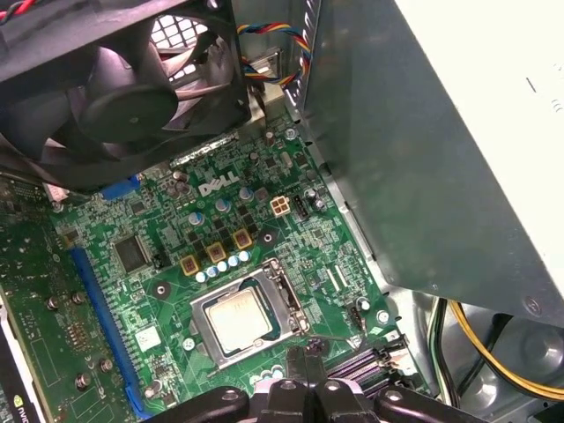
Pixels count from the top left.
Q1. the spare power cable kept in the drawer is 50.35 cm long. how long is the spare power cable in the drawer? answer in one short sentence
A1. the spare power cable is 50.35 cm long.

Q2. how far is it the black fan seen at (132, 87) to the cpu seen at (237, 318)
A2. 0.145 m

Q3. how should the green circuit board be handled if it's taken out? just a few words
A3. by its edges, avoiding static

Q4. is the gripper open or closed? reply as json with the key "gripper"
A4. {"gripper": "closed"}

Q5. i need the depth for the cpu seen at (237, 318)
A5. 0.214 m

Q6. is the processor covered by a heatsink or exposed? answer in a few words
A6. exposed, no heatsink on it

